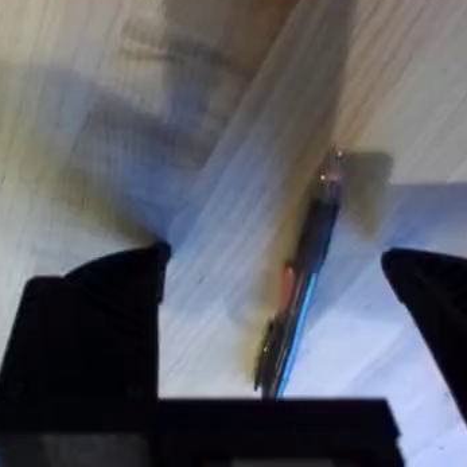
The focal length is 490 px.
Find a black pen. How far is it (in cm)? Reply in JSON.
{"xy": [279, 347], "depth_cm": 23.3}
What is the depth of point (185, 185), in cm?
18.6
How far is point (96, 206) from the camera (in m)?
0.19
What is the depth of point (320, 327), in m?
0.24
